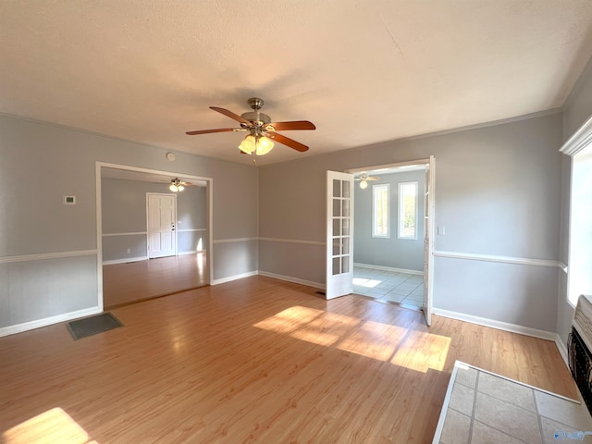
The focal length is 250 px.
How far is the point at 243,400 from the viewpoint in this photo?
1934mm

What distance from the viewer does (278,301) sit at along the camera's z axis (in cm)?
414

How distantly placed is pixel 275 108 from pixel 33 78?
2.09m

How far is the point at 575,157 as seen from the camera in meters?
2.35

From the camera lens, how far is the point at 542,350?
8.62ft

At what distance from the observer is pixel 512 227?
3.01 metres

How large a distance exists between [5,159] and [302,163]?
4200mm

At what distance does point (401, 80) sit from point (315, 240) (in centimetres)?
325

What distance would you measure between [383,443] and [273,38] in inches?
106

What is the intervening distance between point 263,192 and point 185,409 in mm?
4490

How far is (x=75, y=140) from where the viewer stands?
3.42m

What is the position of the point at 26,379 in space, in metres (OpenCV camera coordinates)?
(-2.34, 1.37, 2.15)

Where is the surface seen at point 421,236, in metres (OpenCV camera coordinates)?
(3.08, 0.35, 6.10)

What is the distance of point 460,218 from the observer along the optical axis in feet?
11.0

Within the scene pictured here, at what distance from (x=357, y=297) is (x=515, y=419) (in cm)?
268

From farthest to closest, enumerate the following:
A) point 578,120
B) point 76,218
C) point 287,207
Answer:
point 287,207 > point 76,218 > point 578,120

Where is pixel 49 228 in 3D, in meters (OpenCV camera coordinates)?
(-3.23, 0.09, 3.25)

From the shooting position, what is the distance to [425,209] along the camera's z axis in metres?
3.64

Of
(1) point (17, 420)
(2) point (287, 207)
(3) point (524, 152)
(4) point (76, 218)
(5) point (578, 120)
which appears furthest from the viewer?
(2) point (287, 207)

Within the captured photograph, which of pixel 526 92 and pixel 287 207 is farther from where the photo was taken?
pixel 287 207

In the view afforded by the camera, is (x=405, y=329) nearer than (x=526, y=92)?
No

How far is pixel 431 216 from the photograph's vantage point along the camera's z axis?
10.8 feet

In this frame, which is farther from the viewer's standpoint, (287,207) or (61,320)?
(287,207)
